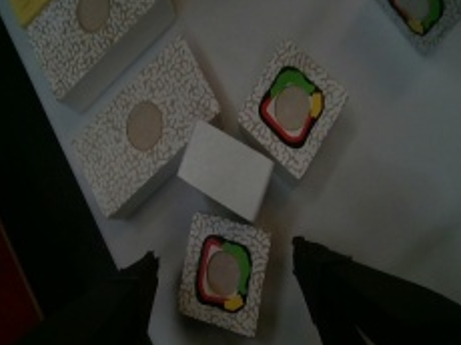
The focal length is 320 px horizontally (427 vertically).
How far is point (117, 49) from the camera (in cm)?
16.6
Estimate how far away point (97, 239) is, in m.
0.181
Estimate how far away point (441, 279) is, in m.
0.158
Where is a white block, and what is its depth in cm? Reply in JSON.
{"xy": [221, 167], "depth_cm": 13.8}
